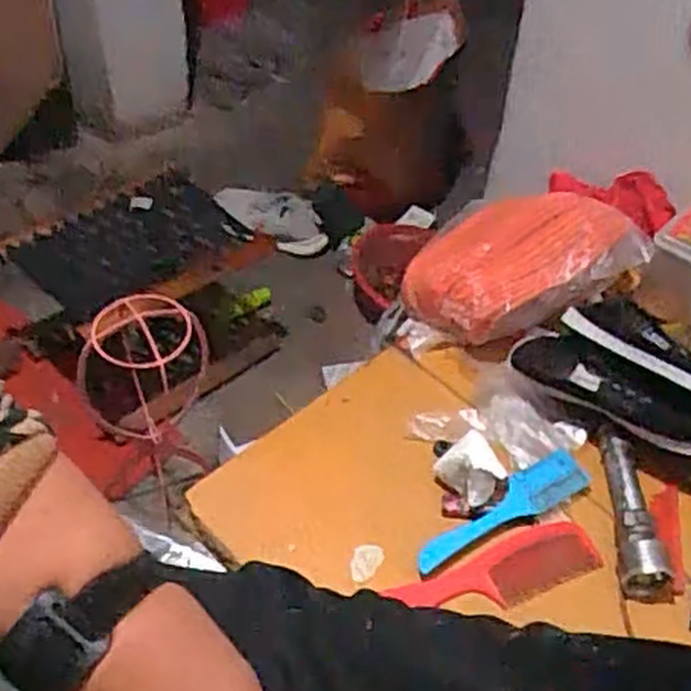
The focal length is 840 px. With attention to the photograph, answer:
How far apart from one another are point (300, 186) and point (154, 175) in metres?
0.33

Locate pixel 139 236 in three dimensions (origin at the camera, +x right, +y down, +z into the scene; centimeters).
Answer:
(-34.0, -17.8, 140.3)

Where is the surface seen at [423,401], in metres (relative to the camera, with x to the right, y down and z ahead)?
(0.076, 0.054, 0.810)

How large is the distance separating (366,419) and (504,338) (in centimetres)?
16.7

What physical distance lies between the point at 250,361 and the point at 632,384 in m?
0.83

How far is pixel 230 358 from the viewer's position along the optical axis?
148.0cm

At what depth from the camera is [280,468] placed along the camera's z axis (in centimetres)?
78.6

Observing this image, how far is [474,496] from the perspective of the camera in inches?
28.58

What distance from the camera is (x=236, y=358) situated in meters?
1.49

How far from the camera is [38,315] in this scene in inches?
53.58

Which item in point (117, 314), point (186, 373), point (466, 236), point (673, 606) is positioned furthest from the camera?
point (186, 373)

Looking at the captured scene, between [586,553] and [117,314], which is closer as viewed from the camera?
[586,553]

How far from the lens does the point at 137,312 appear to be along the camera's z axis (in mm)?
1018

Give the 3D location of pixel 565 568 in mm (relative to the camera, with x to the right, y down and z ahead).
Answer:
(189, 192, 715)

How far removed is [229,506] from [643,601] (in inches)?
14.36

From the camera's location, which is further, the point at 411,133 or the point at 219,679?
the point at 411,133

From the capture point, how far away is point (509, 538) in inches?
28.37

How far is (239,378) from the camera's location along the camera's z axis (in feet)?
4.82

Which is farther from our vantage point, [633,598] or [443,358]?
[443,358]

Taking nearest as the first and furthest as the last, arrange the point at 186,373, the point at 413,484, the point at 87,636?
the point at 87,636
the point at 413,484
the point at 186,373

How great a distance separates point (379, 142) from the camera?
143.6cm

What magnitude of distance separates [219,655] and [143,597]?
0.137ft

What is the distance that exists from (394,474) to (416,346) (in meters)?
0.14
